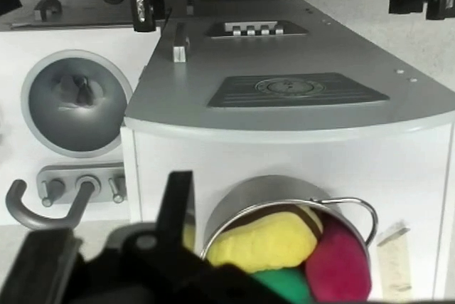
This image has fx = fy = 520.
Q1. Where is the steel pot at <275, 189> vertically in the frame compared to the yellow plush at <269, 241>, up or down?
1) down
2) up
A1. 2

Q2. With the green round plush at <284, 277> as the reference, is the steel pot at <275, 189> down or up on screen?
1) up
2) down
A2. 1

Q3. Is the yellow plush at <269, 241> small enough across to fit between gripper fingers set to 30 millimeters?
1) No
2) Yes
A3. 1

